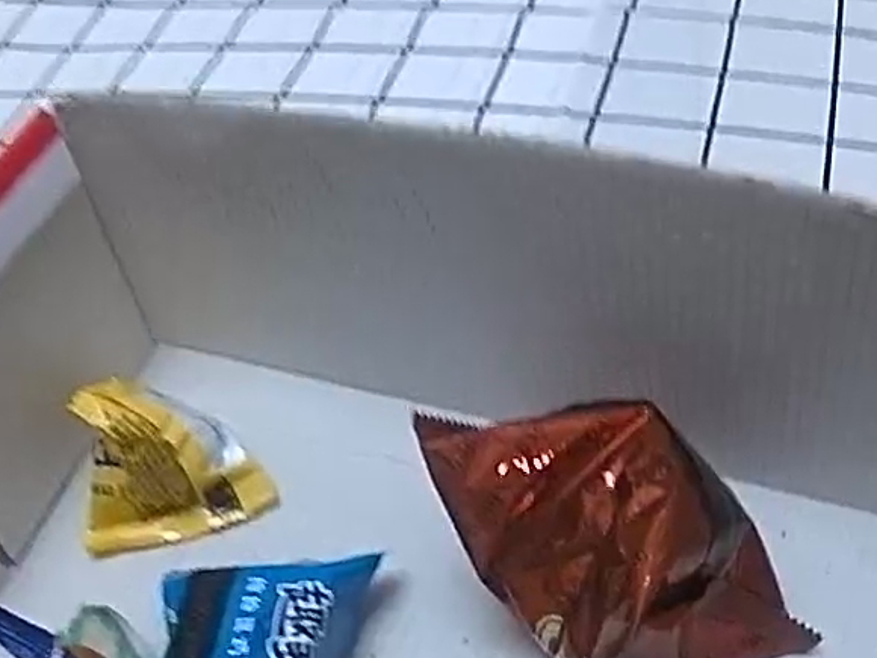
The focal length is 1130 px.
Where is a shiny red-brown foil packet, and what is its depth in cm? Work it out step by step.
Location: (594, 525)
Opposite edges: (499, 598), (713, 474)
Apparent size = sqrt((713 - 499)**2 + (598 - 474)**2) = 247 px
Real size ~ 6.2 cm
Distance from the camera = focal length * real size / apparent size = 1130 * 6.2 / 247 = 28.4 cm
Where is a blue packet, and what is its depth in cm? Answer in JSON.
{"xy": [259, 640], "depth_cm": 28.3}
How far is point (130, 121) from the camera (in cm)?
31.3
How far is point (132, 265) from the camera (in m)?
0.368
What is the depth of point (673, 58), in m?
0.460
